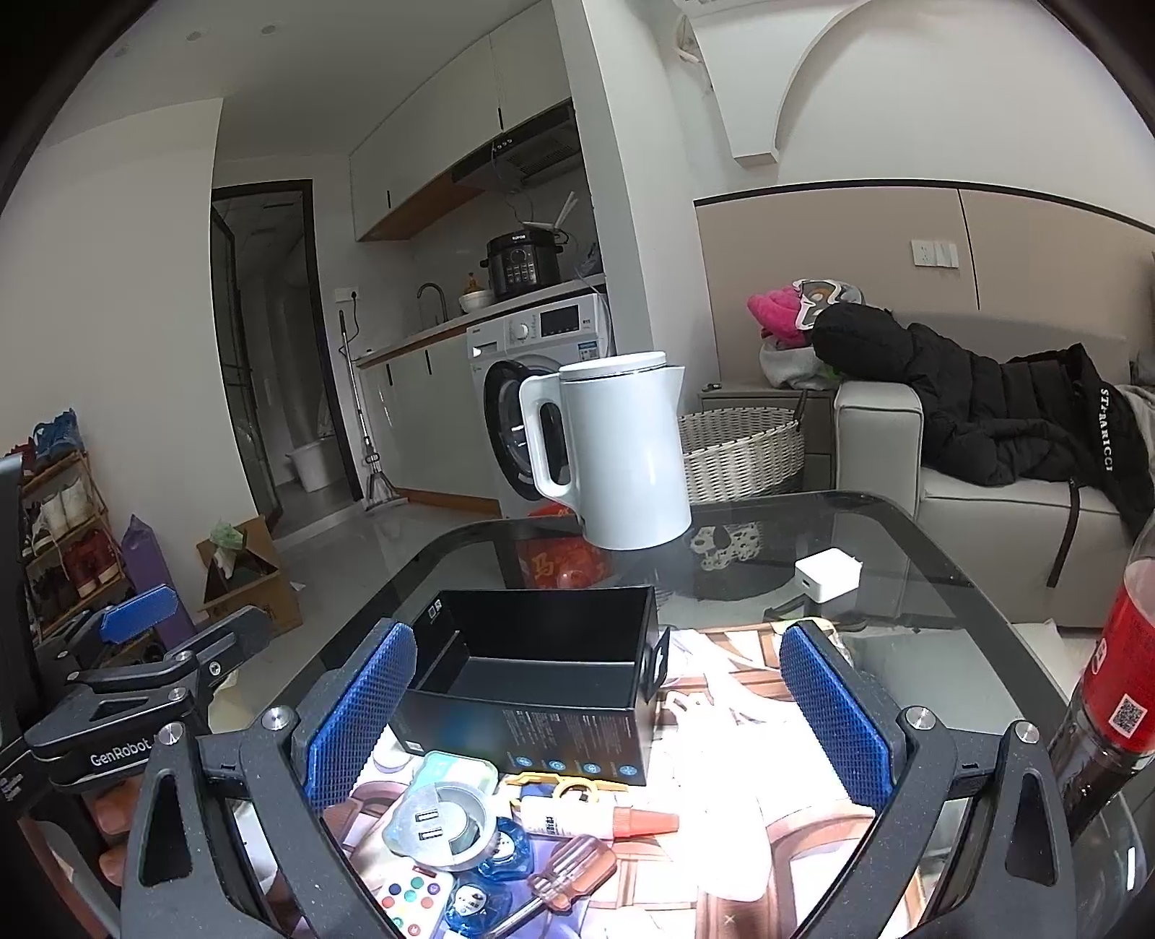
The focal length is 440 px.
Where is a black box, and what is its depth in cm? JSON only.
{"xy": [527, 680], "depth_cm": 32.8}
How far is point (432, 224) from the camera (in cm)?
220.2
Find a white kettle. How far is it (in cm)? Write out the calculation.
Pixel: (627, 497)
Edge pixels: (598, 359), (627, 549)
Apparent span = √((627 − 598)² + (549 − 359)²) = 192 px
Real span ≈ 22.3 cm
Distance = focal length × real span ÷ apparent span = 440 × 22.3 ÷ 192 = 51.1 cm
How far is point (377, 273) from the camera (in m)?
2.258
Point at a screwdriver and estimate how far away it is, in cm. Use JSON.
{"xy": [583, 862], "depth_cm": 16.1}
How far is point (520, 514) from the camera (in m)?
1.656
